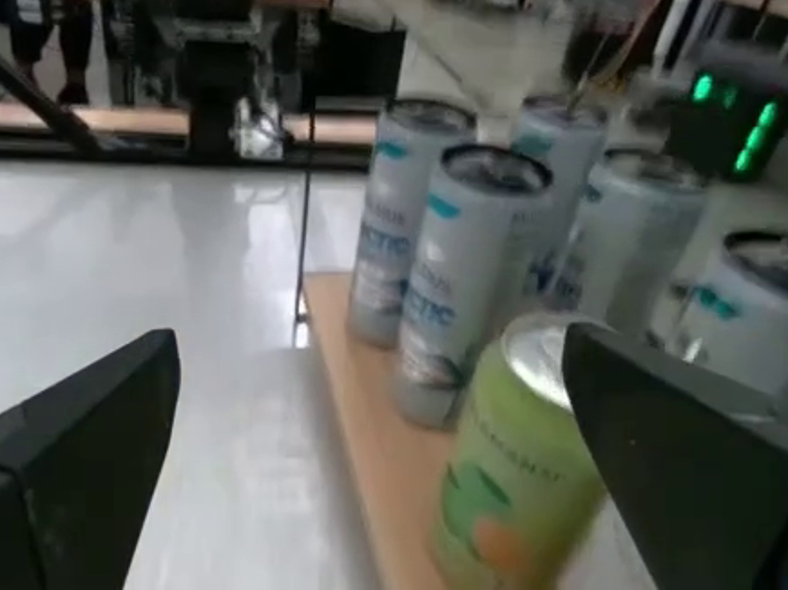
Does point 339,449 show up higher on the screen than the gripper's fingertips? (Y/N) N
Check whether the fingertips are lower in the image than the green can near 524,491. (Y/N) N
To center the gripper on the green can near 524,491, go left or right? right
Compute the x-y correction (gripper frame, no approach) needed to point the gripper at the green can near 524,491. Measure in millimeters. 65 millimeters to the right, then 99 millimeters down
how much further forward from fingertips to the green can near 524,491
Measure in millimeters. ~78 millimeters
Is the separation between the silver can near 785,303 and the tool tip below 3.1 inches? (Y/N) N
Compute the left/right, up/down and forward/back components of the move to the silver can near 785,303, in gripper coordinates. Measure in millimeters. 160 millimeters to the right, then 33 millimeters down, then 100 millimeters forward
